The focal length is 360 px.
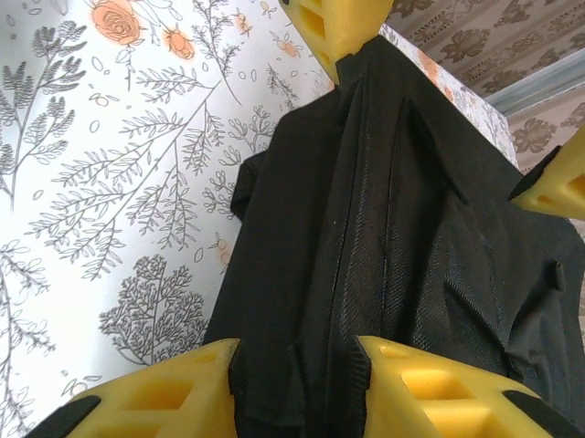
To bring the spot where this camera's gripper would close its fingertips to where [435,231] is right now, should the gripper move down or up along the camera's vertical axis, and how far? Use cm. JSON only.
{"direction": "up", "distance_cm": 3.0}

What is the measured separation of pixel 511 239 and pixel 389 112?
0.438 ft

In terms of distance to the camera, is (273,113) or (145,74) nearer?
(145,74)

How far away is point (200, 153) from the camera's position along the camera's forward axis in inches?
8.96

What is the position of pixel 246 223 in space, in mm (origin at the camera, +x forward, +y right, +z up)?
(201, -27, -2)

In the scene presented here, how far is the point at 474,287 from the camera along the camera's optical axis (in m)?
0.172

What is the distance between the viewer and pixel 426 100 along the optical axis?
0.209 m

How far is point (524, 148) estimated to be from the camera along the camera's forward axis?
649 mm

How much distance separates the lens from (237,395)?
8.3 cm

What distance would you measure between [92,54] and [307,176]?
0.466ft

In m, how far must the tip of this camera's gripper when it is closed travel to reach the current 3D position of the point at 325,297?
0.030

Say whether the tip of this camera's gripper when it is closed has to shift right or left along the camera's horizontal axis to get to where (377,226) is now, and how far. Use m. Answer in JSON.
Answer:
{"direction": "right", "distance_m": 0.031}

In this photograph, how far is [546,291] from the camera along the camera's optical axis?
0.250 metres

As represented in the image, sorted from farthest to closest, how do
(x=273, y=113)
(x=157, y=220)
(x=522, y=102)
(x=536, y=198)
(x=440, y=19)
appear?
(x=522, y=102)
(x=440, y=19)
(x=273, y=113)
(x=157, y=220)
(x=536, y=198)

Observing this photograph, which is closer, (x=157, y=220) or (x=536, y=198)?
(x=536, y=198)

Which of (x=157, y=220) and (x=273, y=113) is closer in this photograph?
(x=157, y=220)

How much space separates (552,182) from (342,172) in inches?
3.04

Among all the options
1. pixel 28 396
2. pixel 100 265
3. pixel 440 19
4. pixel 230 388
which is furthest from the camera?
pixel 440 19

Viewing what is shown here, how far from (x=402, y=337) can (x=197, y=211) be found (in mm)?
139

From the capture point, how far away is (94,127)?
0.626 ft

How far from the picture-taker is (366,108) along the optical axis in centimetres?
16.8

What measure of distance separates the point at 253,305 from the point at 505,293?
147mm

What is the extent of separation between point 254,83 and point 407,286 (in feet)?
0.655

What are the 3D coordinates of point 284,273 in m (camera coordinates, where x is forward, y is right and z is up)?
(0.160, -0.005, -0.024)

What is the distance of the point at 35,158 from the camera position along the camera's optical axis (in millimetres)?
170

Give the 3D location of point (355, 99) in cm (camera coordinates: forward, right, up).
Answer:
(17.7, 3.0, 6.0)

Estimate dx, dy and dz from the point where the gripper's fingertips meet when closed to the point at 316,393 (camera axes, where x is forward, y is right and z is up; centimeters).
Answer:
(1.5, 0.5, -1.8)
